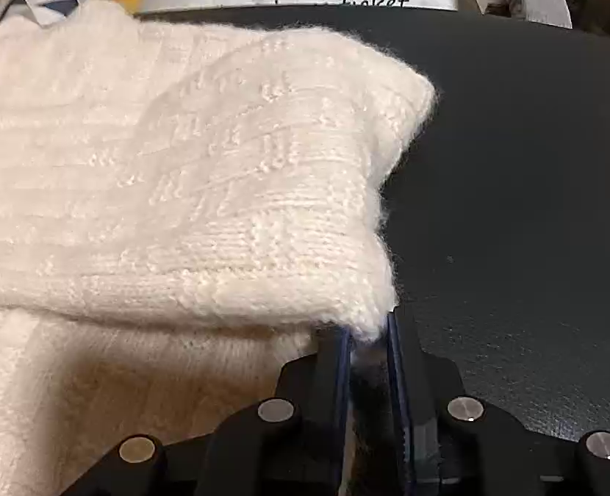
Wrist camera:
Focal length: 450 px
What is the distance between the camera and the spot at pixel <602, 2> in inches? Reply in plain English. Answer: I'd say 35 inches.
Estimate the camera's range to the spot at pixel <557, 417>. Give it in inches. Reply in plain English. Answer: The depth is 5 inches.
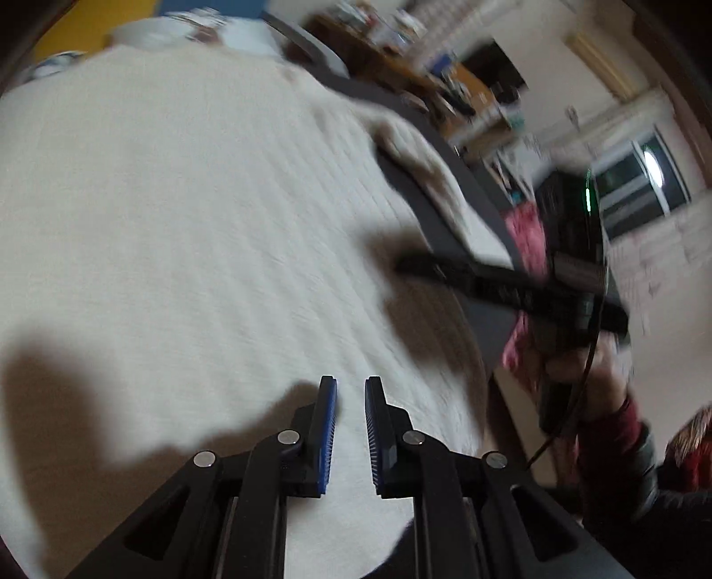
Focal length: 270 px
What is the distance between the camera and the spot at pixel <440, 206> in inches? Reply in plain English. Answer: I'd say 12 inches.
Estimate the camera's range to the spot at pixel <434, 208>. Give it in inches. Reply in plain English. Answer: The depth is 13 inches.
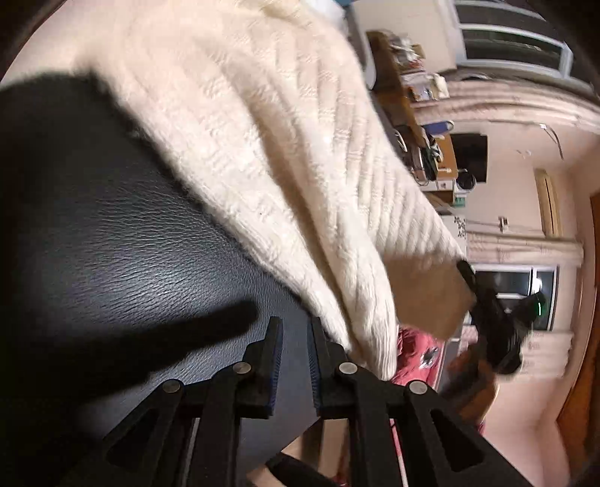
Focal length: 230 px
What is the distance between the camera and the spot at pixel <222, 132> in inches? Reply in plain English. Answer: I'd say 4 inches.
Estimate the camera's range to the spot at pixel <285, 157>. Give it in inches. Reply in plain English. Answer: The depth is 5 inches.
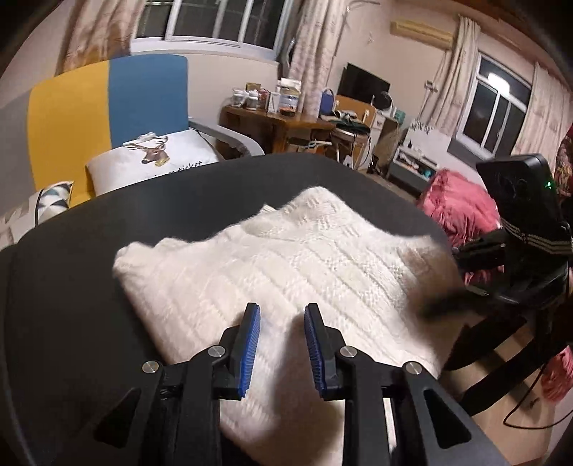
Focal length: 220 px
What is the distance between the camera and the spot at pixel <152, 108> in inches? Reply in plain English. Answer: I'd say 27 inches.
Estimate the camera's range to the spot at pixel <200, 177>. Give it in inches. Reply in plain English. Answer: The depth is 17 inches.
